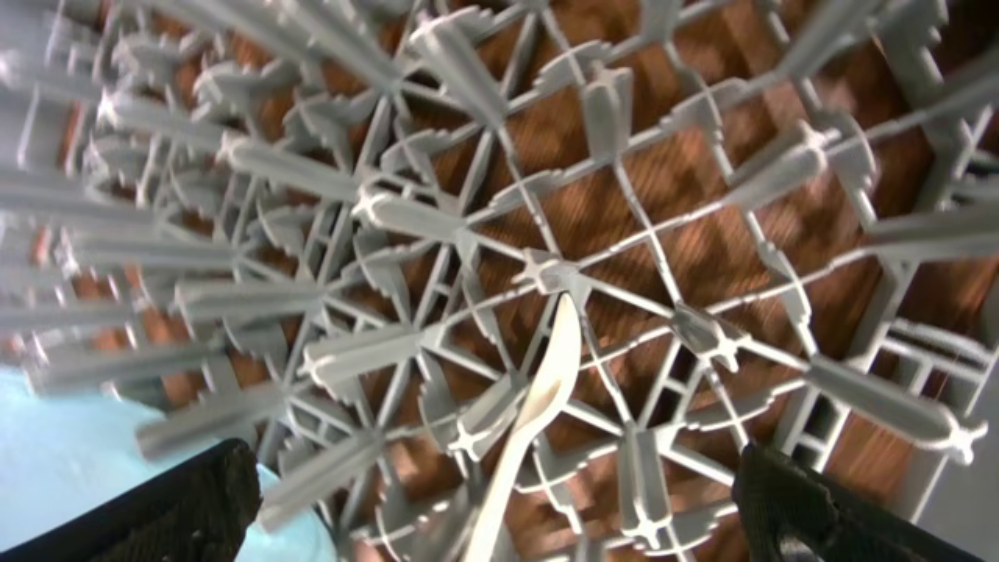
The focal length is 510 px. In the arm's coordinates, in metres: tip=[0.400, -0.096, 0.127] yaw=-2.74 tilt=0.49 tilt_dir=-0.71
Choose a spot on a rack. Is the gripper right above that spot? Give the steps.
Rack: at (367, 203)
Spot straight below the gripper: (555, 377)
Gap right in the image ≈ -0.048 m
Gap up in the image ≈ 0.057 m
Image right, in the arm's axes = (cos(yaw), sin(yaw)) = (cos(-2.74), sin(-2.74)) = (-0.920, -0.391)
Image up, in the arm's axes = (-sin(yaw), cos(yaw)) = (0.391, -0.920)
Move = gap right × image right + gap up × image up = -0.048 × (-0.920, -0.391) + 0.057 × (0.391, -0.920) = (0.066, -0.034) m
Target = tip + move = (0.400, -0.096) + (0.066, -0.034) = (0.466, -0.130) m
Length of the move = √(0.066² + (-0.034)²) = 0.074 m
Lined up (within 0.02 m)? 0.074 ≥ 0.02, so no
